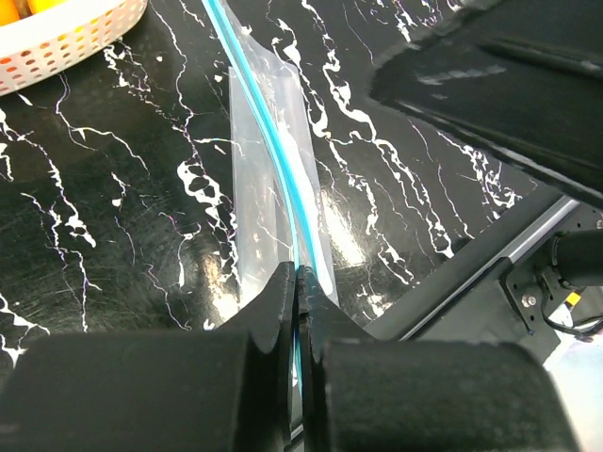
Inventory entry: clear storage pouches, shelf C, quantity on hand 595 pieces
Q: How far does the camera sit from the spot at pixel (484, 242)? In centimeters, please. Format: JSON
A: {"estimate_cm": 40.5}
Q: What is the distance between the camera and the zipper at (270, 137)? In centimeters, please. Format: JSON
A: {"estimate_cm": 14.7}
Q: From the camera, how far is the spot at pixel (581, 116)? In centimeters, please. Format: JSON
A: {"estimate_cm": 8.2}
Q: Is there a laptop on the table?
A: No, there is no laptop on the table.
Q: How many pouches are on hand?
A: There are 595 pieces on hand.
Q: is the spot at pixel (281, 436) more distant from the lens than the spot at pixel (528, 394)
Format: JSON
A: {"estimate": true}
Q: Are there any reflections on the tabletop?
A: Yes, bright light is glaring off the glossy tabletop around the clear plastic.
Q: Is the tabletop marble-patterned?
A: Yes, the tabletop is black with white marble-like veins.
